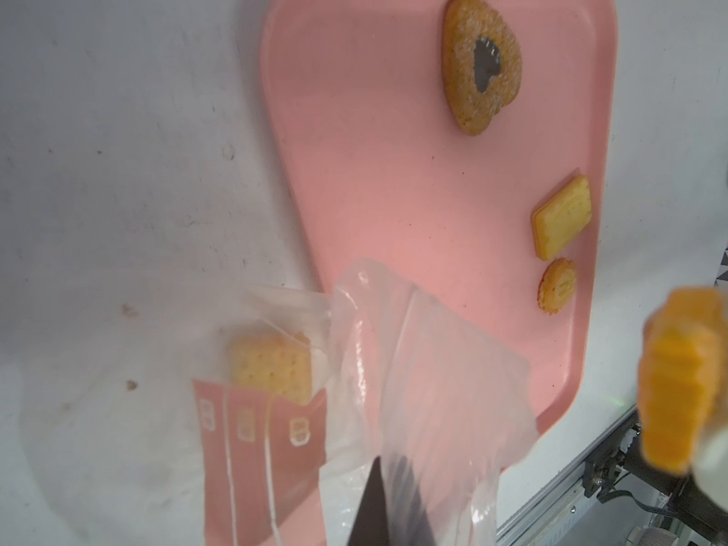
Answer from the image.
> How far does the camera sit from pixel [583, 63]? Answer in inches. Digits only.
7.7
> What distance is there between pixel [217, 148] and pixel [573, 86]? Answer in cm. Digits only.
21.5
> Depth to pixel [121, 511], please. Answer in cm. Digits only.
12.6
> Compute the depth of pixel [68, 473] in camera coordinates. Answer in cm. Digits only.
11.5
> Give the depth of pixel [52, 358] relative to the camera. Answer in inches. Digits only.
4.2
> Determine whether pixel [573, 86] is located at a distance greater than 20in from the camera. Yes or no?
No
